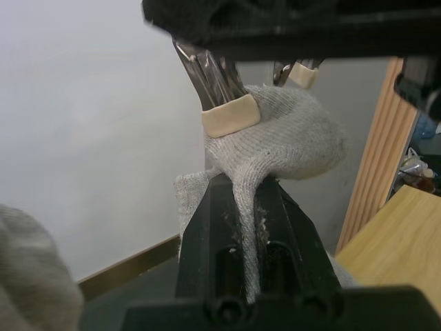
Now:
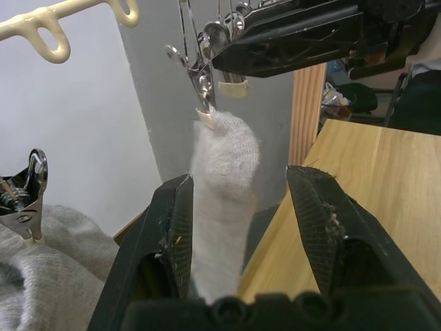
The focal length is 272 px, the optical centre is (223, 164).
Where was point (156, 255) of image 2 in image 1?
on the gripper
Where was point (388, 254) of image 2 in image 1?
on the gripper
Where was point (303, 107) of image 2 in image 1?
[375, 163]
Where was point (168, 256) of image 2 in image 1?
on the gripper
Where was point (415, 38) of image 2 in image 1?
out of view
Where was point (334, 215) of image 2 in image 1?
on the gripper
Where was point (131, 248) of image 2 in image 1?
on the gripper
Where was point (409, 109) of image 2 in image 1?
out of view
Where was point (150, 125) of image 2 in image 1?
hidden
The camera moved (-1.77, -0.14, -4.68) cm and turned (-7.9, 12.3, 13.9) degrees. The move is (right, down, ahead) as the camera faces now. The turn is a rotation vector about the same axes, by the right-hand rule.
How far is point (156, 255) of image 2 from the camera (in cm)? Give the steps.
Match in image 1: it moves with the camera, so can't triangulate
Depth ≈ 6.2 cm
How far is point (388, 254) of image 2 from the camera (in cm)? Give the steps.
Match in image 1: it moves with the camera, so can't triangulate
Depth ≈ 6.1 cm
